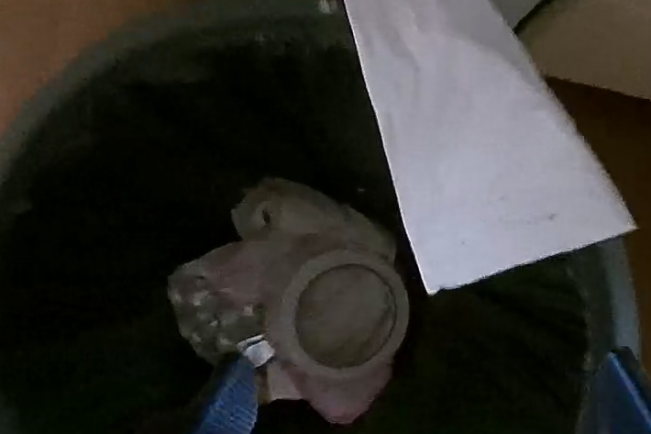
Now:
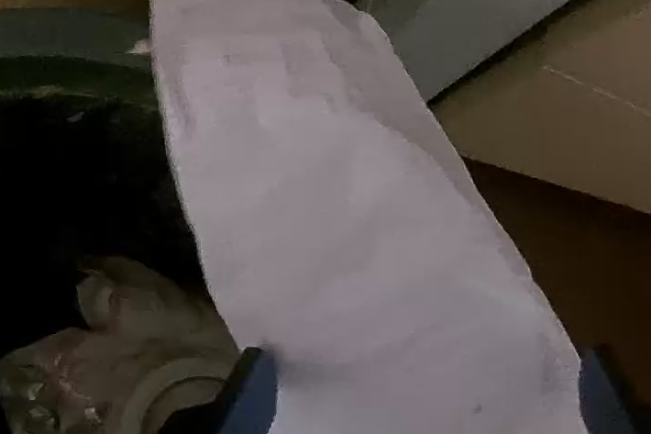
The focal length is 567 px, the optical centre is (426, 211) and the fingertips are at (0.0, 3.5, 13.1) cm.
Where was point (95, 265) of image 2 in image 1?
[255, 185]
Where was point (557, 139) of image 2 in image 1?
[619, 53]
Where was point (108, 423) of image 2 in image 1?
[268, 313]
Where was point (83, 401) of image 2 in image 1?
[244, 299]
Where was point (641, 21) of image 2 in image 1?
out of view
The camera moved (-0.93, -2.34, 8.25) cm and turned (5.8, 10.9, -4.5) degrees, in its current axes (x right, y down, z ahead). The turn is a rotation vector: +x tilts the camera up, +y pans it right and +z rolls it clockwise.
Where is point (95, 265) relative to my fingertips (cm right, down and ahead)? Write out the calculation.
In image 1: (255, 185)
Lens distortion: too large to triangulate
Depth ≈ 27.2 cm
Right of the camera ≈ -18.1 cm
Down from the camera ≈ 3.0 cm
From the fingertips = (right, down, depth) − fingertips = (-18.1, 3.0, 27.2) − (0.0, 3.5, 13.1) = (-18.1, -0.5, 14.1) cm
Between the fingers? no
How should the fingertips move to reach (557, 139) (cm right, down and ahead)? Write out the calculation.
In image 1: (619, 53)
Lens distortion: too large to triangulate
Depth ≈ 35.2 cm
Right of the camera ≈ 8.4 cm
Down from the camera ≈ -4.6 cm
From the fingertips = (right, down, depth) − fingertips = (8.4, -4.6, 35.2) − (0.0, 3.5, 13.1) = (8.4, -8.1, 22.1) cm
Between the fingers? no
